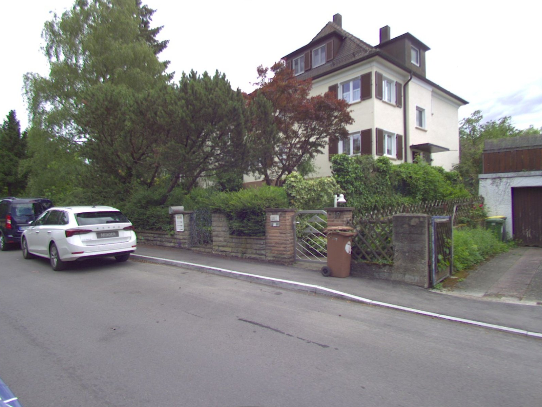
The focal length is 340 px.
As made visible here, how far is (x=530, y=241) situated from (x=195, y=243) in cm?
1117

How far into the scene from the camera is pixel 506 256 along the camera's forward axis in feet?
32.7

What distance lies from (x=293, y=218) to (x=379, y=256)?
6.75 ft

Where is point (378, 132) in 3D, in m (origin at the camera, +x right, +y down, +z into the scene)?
(5.33, -3.45, 17.14)

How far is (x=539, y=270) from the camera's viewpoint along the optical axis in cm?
772

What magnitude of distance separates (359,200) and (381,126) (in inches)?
320

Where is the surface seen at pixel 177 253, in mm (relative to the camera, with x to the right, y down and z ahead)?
(-2662, 1395, 9489)

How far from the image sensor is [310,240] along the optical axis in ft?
30.3

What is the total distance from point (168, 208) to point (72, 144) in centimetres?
1355

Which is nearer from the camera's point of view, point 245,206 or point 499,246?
point 245,206

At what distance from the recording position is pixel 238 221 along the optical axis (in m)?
8.52

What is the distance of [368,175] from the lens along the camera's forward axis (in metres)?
11.1

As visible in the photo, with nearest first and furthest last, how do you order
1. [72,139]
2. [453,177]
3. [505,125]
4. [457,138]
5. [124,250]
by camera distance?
[124,250] → [453,177] → [72,139] → [457,138] → [505,125]

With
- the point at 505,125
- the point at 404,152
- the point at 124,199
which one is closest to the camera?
the point at 124,199

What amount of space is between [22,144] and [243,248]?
24192 mm

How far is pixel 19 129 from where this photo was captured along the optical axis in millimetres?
23589

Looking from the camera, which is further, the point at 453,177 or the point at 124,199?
the point at 453,177

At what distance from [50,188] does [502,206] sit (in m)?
24.3

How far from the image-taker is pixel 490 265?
8.55 meters

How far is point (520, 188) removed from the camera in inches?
478

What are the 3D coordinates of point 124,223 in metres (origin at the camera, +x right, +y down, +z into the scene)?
(-3.51, 0.47, 7.90)

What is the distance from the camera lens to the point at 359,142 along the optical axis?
59.7ft

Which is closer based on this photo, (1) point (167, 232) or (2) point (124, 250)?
(2) point (124, 250)
